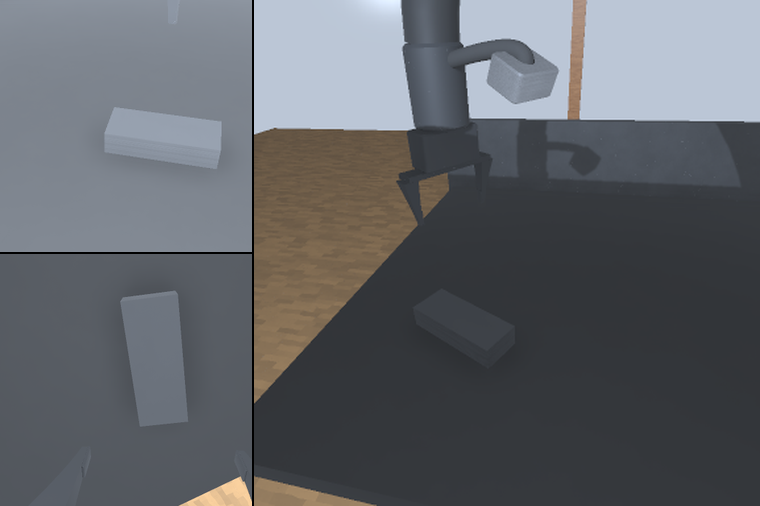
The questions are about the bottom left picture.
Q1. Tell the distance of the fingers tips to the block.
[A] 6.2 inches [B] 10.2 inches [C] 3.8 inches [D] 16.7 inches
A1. [A] 6.2 inches

